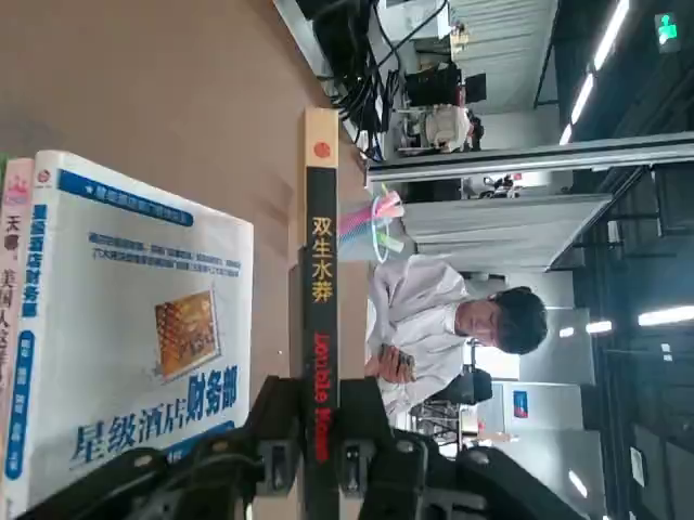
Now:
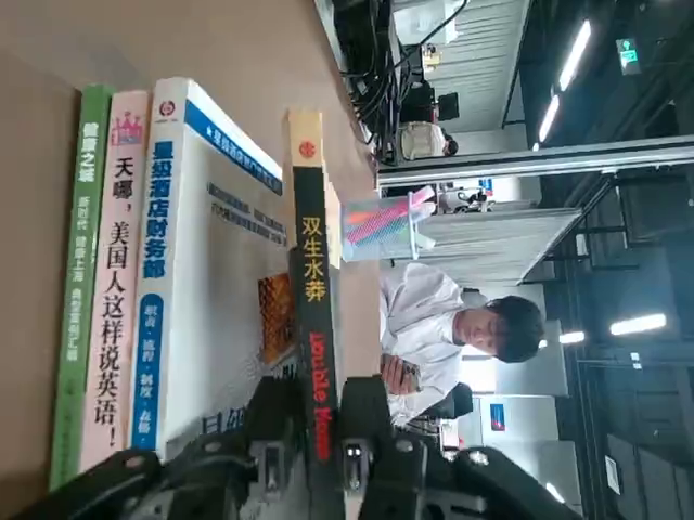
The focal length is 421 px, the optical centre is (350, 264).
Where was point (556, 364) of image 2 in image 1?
[583, 353]
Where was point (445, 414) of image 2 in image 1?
[466, 399]
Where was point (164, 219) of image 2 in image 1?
[37, 269]
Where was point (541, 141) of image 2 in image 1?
[573, 123]
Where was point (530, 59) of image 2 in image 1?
[564, 35]
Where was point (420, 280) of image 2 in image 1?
[421, 272]
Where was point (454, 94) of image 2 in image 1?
[482, 75]
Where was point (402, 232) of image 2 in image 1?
[367, 236]
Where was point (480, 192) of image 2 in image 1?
[507, 177]
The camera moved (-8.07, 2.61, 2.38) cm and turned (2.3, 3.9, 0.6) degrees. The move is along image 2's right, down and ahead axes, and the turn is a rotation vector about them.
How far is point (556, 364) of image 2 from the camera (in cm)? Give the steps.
Match in image 1: (583, 353)
Lens distortion: small
With the camera's turn undone = (583, 353) rotated by (-2.3, -3.9, -0.6) degrees = (550, 365)
Disparity in x = 550 - 556 = -6 px, too small to triangulate
Depth ~ 593.4 cm
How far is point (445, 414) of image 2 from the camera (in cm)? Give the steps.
Match in image 1: (466, 399)
Lens distortion: small
With the camera's turn undone = (466, 399) rotated by (-2.3, -3.9, -0.6) degrees = (439, 414)
Disparity in x = 439 - 445 = -6 px, too small to triangulate
Depth ~ 449.8 cm
